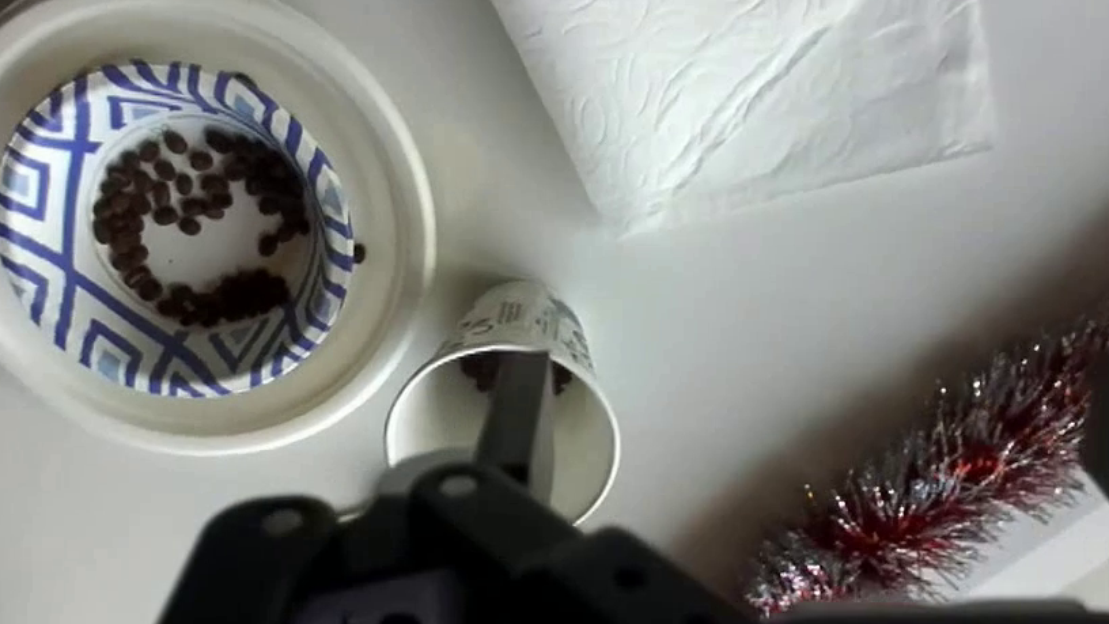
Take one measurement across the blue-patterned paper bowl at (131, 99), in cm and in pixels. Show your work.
Actual size ~ 15.1 cm
Edges: (172, 63), (172, 396)
Size in pixels = 396 - 63 = 333 px
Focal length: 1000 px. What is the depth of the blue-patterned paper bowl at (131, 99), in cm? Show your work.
Distance from the camera = focal length * actual size / size in pixels = 1000 * 15.1 / 333 = 45.3 cm
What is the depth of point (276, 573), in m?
0.100
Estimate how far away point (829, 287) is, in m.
0.493
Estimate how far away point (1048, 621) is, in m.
0.096
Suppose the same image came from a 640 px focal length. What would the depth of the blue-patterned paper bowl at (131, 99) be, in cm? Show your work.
Distance from the camera = focal length * actual size / size in pixels = 640 * 15.1 / 333 = 29.0 cm
